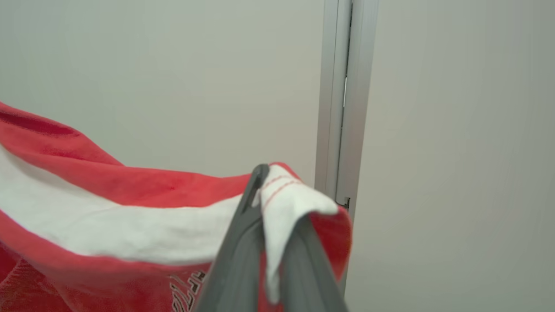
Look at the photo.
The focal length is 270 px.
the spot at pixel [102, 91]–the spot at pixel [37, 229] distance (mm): 530
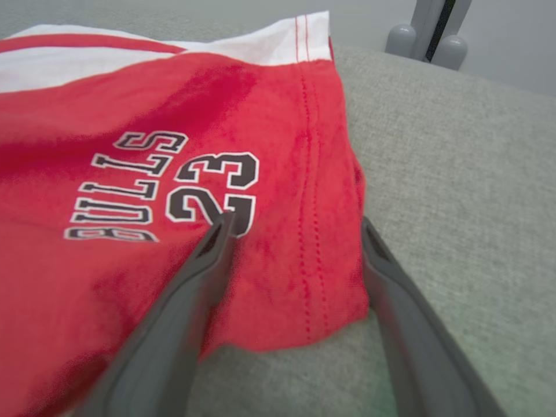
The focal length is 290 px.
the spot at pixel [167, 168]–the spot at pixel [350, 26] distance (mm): 415
